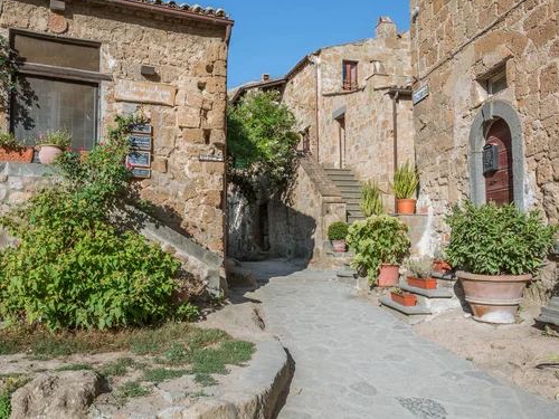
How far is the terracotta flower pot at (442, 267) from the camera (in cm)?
627.0
